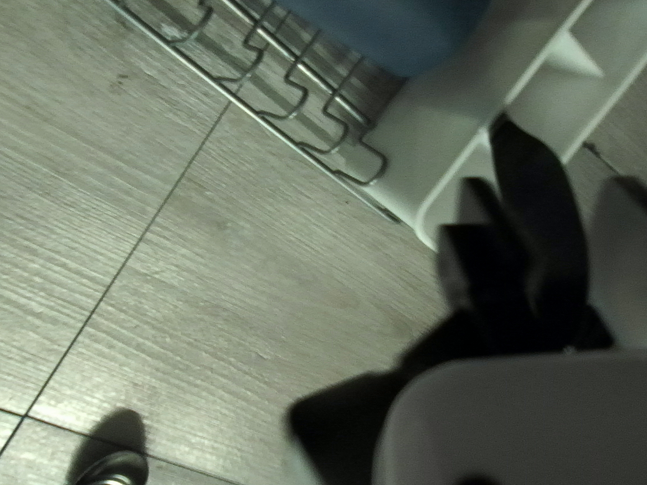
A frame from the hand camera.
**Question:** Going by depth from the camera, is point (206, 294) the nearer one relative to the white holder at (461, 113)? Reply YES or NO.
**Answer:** NO

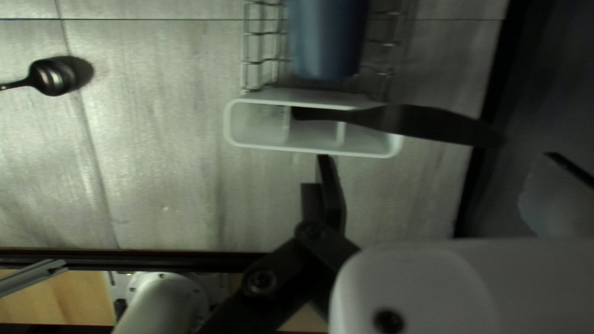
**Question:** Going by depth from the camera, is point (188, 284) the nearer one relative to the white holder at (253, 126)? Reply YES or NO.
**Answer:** NO

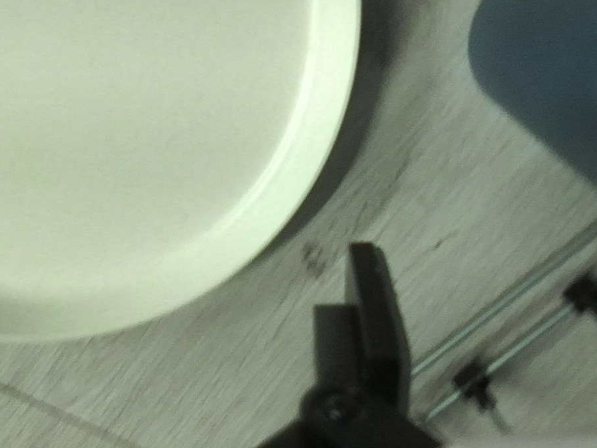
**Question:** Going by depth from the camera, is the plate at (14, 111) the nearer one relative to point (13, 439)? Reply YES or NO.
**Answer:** YES

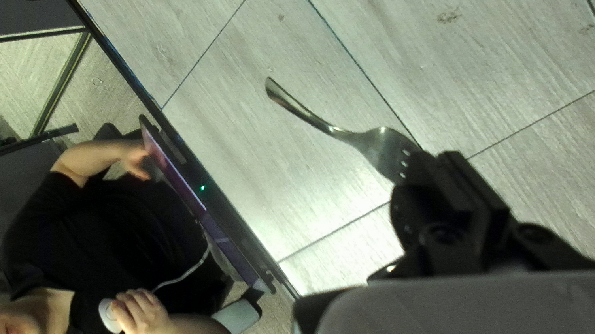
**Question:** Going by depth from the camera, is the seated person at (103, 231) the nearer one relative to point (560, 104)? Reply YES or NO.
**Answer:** NO

